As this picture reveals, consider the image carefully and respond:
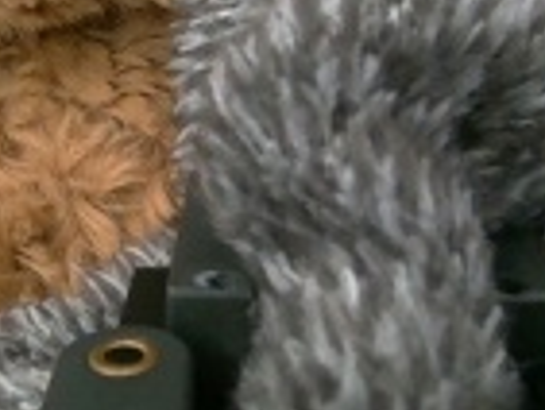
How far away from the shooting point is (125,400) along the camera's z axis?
0.067 metres

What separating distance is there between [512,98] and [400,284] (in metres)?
0.024

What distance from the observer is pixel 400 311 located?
7.2 centimetres

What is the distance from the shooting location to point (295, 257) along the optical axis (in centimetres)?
7.8

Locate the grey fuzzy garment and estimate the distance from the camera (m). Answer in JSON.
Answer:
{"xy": [473, 145], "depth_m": 0.084}

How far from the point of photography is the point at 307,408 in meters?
0.069

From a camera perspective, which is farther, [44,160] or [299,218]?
[44,160]

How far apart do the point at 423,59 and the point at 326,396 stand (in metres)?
0.033

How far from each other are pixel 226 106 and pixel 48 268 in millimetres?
60

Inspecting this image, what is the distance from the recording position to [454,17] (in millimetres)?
80

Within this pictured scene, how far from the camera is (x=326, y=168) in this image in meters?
0.078

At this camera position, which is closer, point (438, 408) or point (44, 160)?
point (438, 408)

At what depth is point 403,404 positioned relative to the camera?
0.069m

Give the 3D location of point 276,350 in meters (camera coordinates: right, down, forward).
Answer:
(0.000, 0.012, 0.073)

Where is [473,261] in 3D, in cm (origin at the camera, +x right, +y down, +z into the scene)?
(1.8, 0.5, 7.7)

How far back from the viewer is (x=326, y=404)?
69 mm

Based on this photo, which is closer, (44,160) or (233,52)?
(233,52)

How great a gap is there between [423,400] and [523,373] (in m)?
0.015
